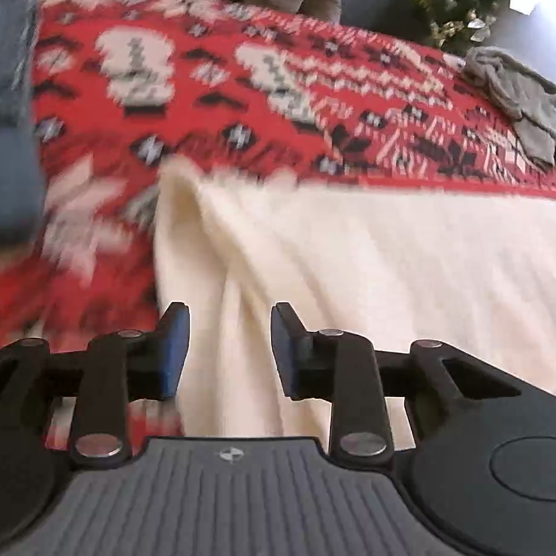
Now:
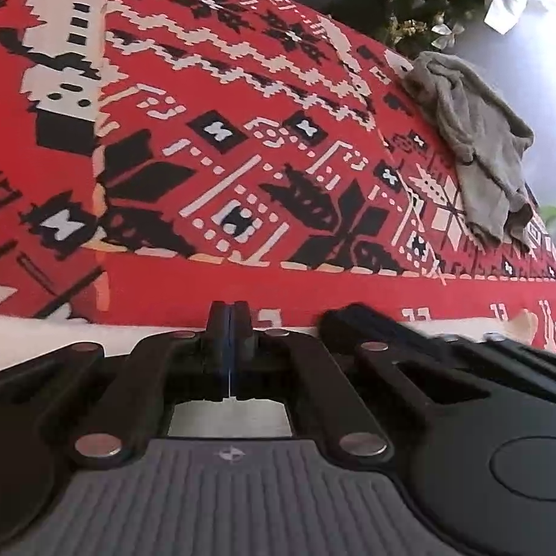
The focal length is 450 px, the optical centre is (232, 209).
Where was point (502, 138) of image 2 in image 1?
[539, 98]
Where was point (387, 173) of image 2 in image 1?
[469, 132]
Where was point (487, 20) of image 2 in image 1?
[512, 6]
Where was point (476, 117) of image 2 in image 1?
[518, 87]
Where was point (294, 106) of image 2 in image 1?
[404, 102]
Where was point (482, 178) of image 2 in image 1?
[532, 127]
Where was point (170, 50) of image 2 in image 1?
[327, 79]
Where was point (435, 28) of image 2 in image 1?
[470, 24]
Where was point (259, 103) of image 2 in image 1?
[386, 102]
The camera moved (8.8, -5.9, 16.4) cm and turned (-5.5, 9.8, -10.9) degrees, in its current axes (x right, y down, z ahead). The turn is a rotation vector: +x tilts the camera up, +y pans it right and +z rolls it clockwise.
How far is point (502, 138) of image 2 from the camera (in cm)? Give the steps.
Match in image 1: (539, 98)
Lens distortion: too large to triangulate
Depth ~ 41.1 cm
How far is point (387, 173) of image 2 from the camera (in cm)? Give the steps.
Match in image 1: (469, 132)
Lens distortion: too large to triangulate
Depth ~ 31.6 cm
